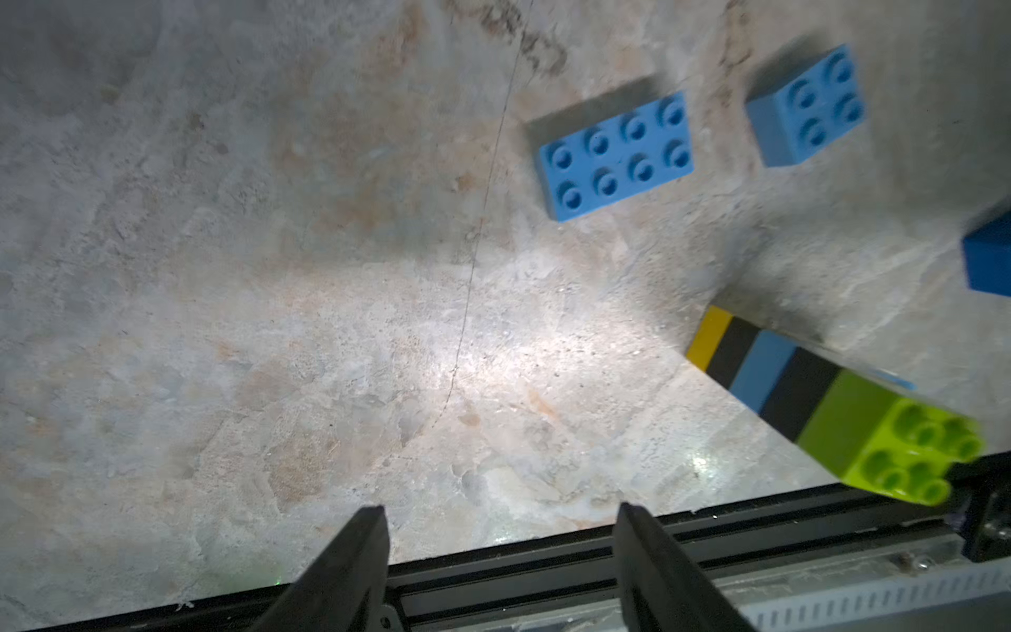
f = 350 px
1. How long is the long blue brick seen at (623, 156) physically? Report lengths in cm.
6.5 centimeters
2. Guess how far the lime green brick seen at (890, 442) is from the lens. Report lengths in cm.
12.3 centimeters
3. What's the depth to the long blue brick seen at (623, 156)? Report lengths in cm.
15.3 centimeters
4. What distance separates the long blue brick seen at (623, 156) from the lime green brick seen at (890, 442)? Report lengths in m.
0.137 meters
